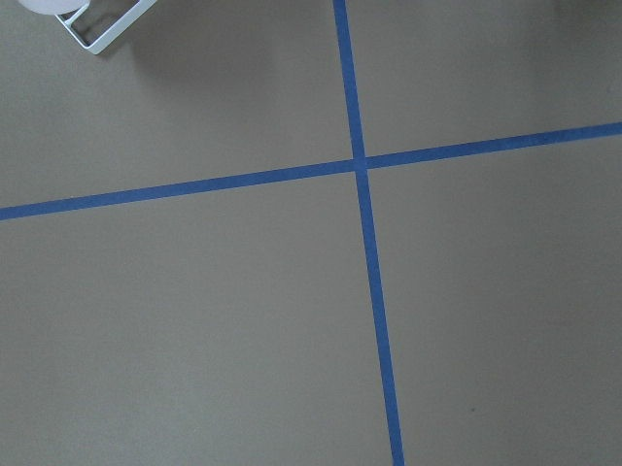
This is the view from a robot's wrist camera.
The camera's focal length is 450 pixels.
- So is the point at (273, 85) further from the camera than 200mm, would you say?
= Yes
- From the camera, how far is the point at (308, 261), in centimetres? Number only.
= 38.1
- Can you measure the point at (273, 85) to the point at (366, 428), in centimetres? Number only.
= 30.1
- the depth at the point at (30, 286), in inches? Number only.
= 15.4
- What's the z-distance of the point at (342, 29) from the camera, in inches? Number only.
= 14.5
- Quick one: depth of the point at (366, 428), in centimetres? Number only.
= 38.9
